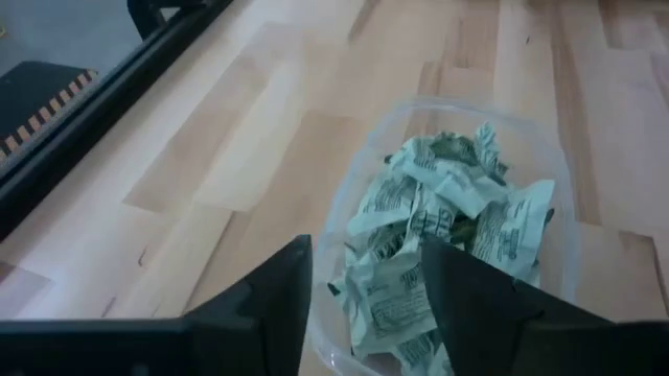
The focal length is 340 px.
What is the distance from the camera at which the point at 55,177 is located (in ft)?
0.74

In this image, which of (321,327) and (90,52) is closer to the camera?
(321,327)

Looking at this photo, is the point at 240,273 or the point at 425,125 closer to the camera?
the point at 240,273

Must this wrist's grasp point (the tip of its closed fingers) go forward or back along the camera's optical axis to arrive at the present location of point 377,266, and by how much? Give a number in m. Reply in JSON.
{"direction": "forward", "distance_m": 0.021}

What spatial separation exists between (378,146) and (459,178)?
92 millimetres

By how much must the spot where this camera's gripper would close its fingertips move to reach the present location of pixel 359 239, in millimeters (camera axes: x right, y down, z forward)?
(0, 4, 51)

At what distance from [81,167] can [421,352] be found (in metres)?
0.25

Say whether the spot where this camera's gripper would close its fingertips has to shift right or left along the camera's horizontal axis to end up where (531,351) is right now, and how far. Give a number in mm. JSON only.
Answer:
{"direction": "right", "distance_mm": 22}

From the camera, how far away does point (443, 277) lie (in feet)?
0.29

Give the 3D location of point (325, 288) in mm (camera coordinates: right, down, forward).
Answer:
(-6, 51, 175)

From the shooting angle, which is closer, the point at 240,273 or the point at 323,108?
the point at 240,273

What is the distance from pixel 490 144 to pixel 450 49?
16.4 cm

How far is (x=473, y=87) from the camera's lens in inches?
10.25

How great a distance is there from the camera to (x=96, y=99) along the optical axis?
0.826 ft

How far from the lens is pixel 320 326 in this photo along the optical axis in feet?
0.54

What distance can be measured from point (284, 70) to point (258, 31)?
7.0cm

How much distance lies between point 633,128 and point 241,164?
0.27m

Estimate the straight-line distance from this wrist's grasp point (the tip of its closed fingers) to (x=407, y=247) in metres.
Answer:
0.03

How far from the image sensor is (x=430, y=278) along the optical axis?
9.8cm

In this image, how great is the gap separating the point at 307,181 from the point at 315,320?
0.284 feet

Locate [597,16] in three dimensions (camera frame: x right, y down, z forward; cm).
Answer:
(23.9, -16.1, 30.8)

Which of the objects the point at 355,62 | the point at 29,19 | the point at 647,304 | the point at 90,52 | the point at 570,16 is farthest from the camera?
the point at 29,19

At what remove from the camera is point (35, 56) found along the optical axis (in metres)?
1.85

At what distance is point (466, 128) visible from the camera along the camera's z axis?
235 mm

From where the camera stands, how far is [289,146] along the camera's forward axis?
0.771 feet

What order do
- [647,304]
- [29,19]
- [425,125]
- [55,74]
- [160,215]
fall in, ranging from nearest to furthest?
[647,304] → [160,215] → [425,125] → [55,74] → [29,19]

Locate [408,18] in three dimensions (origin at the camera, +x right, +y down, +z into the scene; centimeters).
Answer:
(6.8, -16.6, 32.4)
